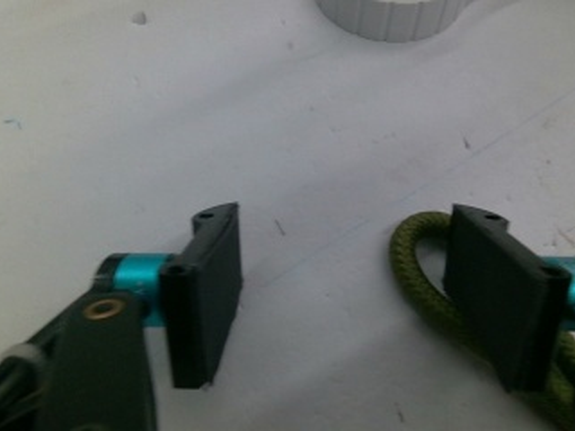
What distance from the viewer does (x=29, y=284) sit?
4.34 inches

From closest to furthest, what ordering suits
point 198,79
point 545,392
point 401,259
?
point 545,392 < point 401,259 < point 198,79

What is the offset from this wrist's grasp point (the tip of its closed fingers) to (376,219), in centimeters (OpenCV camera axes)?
(1.1, -0.6, 0.0)

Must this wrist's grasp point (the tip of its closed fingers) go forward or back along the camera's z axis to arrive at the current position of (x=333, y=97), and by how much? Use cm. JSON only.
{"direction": "forward", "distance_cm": 1.9}

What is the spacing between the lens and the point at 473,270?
0.080 meters

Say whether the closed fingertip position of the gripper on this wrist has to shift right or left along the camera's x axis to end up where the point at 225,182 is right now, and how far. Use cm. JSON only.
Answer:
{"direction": "left", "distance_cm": 3.4}

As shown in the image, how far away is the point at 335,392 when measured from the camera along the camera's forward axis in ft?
0.311

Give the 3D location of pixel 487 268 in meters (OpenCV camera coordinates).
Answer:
(0.039, 0.010, 0.074)

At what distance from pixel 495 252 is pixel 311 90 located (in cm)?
8.5

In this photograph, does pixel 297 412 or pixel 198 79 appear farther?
pixel 198 79

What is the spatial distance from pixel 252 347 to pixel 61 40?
0.133 m

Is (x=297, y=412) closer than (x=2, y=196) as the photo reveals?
Yes

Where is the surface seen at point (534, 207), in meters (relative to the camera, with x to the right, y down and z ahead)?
(0.074, -0.002, 0.112)

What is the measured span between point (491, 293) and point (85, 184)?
4.54 inches

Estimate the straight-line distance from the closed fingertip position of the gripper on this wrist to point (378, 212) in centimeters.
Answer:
1.4

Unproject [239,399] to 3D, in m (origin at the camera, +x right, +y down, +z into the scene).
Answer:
(-0.011, 0.045, 0.095)

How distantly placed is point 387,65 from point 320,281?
0.270ft

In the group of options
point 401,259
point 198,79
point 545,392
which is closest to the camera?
point 545,392

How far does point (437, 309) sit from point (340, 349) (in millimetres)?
27

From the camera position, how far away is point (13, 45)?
149mm

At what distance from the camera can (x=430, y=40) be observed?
0.141 metres

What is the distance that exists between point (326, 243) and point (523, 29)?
115 mm

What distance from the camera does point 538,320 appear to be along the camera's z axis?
2.40 inches

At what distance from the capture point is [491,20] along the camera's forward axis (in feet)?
0.473

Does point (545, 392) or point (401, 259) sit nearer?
point (545, 392)

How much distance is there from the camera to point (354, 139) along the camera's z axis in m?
0.125

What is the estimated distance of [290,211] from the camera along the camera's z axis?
11.6cm
